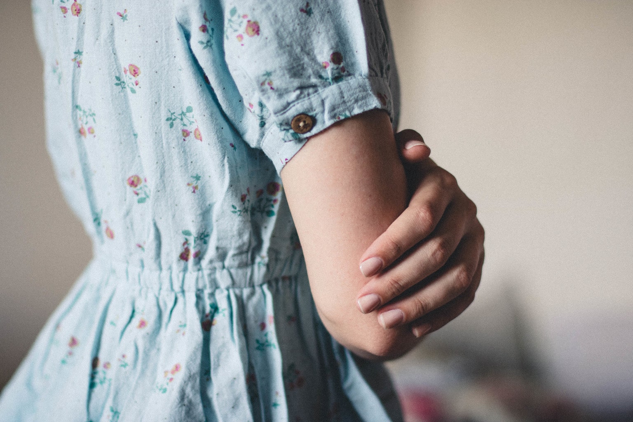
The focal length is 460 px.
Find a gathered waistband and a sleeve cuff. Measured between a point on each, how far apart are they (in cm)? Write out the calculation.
Gathered waistband: at (193, 274), depth ≈ 47.1 cm
Sleeve cuff: at (324, 113), depth ≈ 33.8 cm
Offset across the image ≈ 19.2 cm
Depth offset = 47.1 - 33.8 = 13.3 cm
Distance = √(offset across the image² + depth offset²) = √(19.2² + 13.3²) = 23.4 cm
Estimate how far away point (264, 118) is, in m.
0.358
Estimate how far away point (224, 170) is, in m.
0.404
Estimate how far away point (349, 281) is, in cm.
36.6
